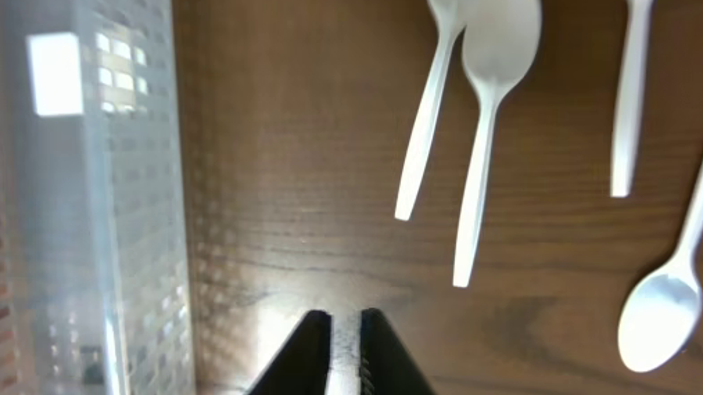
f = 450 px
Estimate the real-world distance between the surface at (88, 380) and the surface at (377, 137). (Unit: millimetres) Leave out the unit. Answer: 230
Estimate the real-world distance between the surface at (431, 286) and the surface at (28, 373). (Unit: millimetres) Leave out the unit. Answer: 253
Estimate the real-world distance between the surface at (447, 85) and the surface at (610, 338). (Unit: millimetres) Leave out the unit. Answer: 168
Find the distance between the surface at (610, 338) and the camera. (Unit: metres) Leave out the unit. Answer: 0.255
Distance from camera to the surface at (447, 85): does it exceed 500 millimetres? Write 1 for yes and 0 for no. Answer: 0
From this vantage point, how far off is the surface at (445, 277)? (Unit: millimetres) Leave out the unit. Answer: 256
